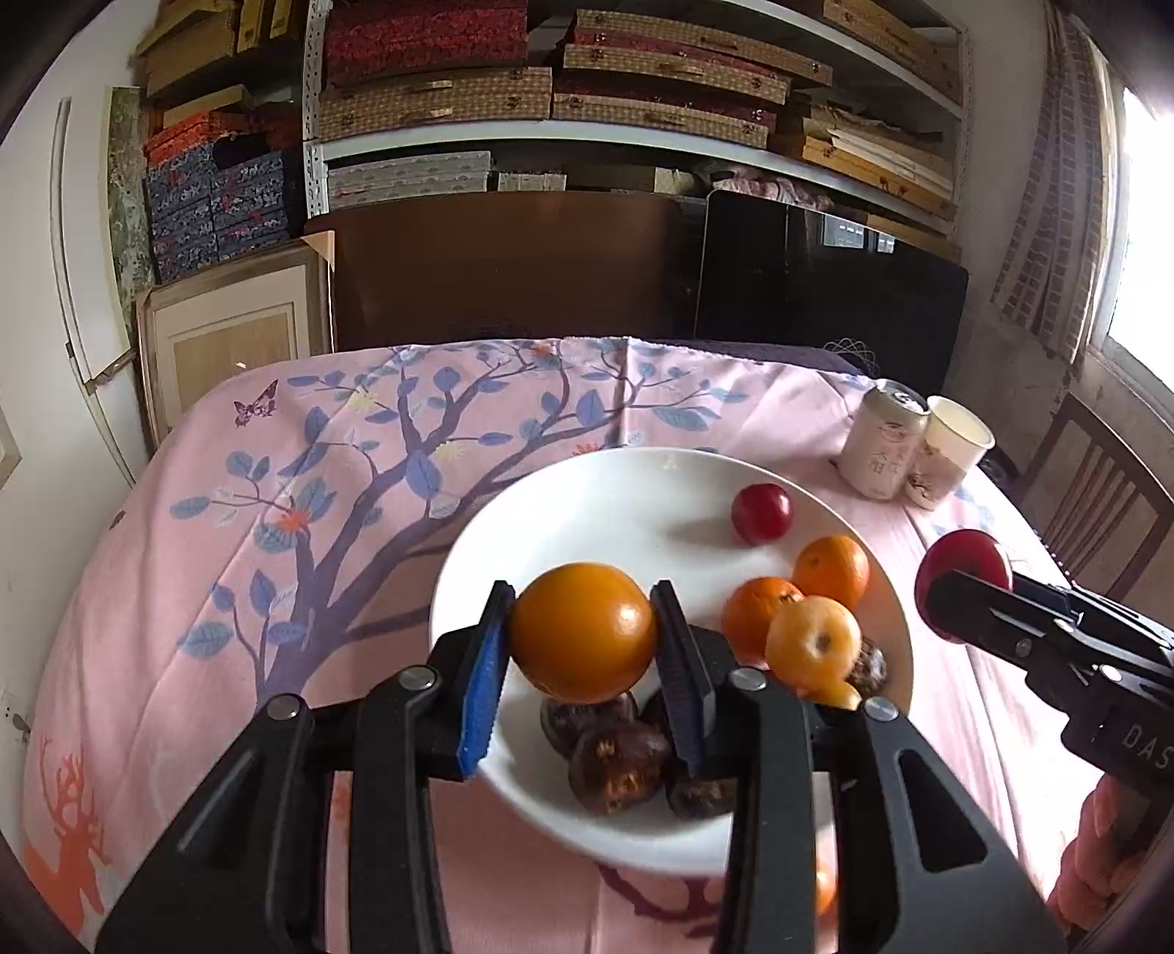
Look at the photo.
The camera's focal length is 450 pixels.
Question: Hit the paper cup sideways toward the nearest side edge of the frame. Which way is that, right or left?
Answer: right

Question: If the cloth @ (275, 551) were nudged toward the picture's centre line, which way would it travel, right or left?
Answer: right

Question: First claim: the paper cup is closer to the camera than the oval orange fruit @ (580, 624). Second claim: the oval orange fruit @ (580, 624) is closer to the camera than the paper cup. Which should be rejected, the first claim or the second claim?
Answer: the first claim

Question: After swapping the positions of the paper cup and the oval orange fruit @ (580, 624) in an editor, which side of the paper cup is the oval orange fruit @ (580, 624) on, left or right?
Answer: right

